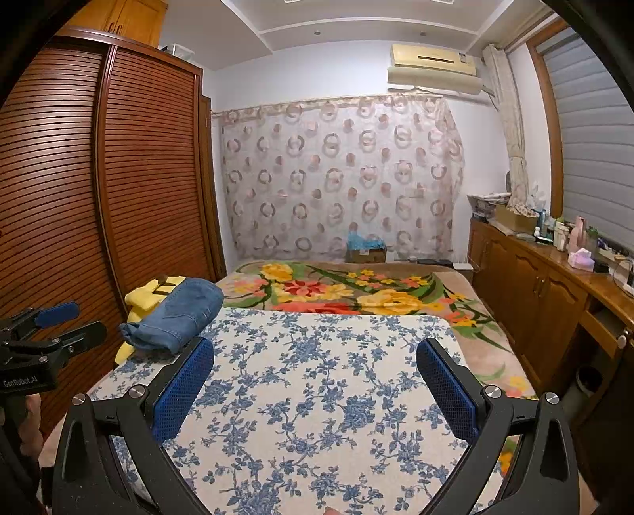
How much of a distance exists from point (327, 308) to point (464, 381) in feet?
3.527

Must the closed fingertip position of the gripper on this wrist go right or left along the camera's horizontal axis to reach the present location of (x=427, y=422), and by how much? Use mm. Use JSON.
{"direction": "right", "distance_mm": 172}

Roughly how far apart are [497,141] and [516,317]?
1590mm

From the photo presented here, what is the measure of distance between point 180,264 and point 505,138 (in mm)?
2790

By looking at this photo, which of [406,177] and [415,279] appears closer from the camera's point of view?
[415,279]

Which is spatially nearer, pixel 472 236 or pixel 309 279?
pixel 309 279

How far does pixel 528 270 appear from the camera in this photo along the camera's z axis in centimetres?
114.6

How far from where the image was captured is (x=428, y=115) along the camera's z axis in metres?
1.713

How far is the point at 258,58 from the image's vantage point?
5.544 feet

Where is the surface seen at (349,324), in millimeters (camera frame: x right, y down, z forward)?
(81, 130, 576)

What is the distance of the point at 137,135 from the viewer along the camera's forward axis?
0.742m

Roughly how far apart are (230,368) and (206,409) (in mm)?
111

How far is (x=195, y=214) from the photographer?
126.4 centimetres

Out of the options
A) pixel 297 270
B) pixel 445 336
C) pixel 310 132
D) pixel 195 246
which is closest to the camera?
pixel 445 336

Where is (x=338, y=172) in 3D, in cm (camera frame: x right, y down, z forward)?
(20.1, -82.3, 205.1)

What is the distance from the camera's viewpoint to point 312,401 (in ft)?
1.230

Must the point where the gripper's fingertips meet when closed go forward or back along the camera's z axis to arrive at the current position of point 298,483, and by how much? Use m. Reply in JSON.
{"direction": "forward", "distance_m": 0.107}

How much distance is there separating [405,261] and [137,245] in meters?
2.028

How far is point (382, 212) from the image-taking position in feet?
6.936

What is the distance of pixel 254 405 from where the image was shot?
0.369 meters

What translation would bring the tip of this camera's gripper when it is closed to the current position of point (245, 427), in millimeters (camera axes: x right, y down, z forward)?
(-109, 210, 195)

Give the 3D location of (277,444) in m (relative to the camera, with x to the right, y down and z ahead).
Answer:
(-0.053, 0.254, 0.298)

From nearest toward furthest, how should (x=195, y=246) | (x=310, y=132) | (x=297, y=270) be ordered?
(x=195, y=246) → (x=297, y=270) → (x=310, y=132)

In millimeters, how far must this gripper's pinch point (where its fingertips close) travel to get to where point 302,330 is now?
454

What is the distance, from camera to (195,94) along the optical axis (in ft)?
3.443

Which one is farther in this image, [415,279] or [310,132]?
[310,132]

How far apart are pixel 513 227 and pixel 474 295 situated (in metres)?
0.719
